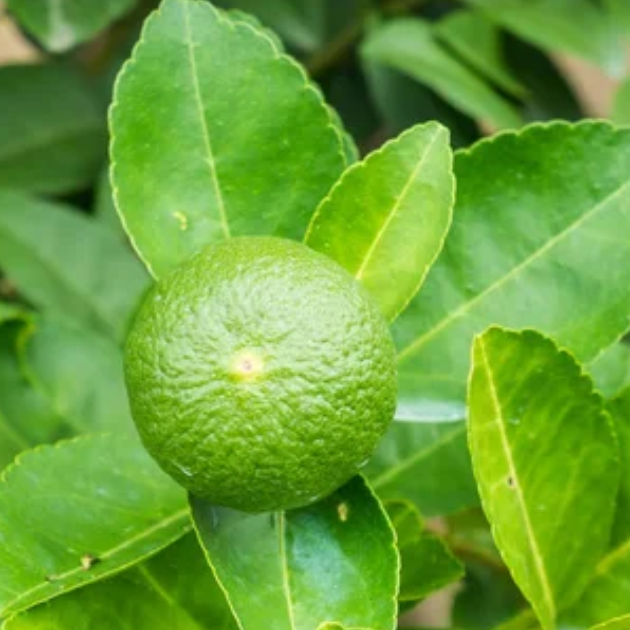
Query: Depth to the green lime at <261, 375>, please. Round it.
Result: 13 in
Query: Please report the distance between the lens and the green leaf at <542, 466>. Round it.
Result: 14 in
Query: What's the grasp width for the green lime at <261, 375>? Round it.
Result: 2 in
